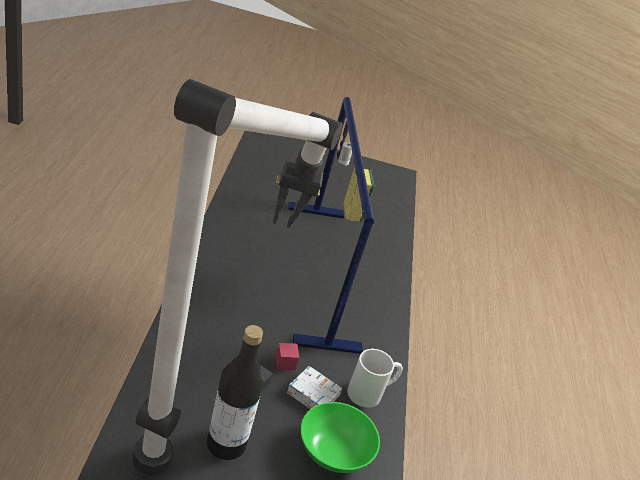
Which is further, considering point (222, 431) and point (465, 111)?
point (465, 111)

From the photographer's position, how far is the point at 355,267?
1.490m

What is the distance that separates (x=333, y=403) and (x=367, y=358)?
0.454 ft

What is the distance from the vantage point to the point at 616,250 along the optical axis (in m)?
4.078

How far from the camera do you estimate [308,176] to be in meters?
1.371

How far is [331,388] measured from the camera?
150.4cm

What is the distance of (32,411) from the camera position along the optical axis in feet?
7.826

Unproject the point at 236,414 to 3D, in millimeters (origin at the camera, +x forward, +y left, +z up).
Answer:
(1263, 146, -306)

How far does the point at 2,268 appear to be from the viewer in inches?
112.90

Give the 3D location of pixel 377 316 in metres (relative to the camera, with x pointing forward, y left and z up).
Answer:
(1.759, -0.140, -0.187)

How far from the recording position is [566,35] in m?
4.459

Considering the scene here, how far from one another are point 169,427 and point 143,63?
3735mm

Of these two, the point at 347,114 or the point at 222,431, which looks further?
the point at 347,114

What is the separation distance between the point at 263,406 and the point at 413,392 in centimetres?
149.5

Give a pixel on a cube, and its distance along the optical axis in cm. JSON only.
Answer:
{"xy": [287, 356], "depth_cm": 152.9}

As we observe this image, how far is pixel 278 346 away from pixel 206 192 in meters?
0.678

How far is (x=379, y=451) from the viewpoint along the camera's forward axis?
4.719 ft

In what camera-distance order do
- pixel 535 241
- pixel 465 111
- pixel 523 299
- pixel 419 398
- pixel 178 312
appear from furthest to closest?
pixel 465 111 > pixel 535 241 > pixel 523 299 > pixel 419 398 > pixel 178 312

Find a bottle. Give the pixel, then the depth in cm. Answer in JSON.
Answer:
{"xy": [237, 400], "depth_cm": 124.1}
